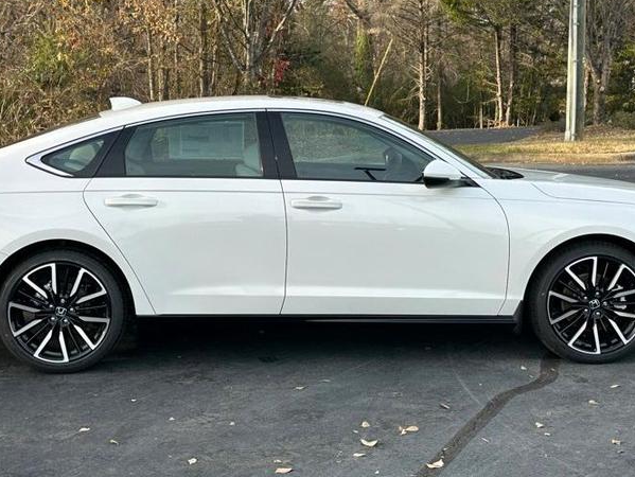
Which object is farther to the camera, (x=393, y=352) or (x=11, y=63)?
(x=11, y=63)

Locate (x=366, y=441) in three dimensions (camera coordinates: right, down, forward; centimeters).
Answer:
(22, 92, 459)

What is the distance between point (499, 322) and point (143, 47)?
1491cm

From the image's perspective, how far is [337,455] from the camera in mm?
4431

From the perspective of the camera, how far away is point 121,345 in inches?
249

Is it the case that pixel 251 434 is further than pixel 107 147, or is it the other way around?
pixel 107 147

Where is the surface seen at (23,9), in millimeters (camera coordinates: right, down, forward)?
(-4497, -3514, 15164)

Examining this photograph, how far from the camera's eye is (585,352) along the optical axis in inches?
226

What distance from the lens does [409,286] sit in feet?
18.5

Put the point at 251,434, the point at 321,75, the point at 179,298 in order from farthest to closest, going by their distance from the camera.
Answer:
1. the point at 321,75
2. the point at 179,298
3. the point at 251,434

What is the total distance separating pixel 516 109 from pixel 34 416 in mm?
38880

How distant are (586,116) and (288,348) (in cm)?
2746

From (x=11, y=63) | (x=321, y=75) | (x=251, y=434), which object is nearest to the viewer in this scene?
(x=251, y=434)

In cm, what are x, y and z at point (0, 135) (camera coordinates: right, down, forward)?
(-463, -151, 1454)

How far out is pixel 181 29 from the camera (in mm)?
20003

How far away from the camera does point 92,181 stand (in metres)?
5.58

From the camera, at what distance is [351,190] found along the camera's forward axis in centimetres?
559

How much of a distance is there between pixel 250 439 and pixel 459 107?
1607 inches

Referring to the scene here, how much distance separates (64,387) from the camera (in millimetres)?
5422

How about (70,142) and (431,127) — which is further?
(431,127)

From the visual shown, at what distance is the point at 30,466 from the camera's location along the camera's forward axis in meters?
4.33

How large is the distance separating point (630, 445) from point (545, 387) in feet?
2.85

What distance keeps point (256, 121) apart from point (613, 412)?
250 centimetres
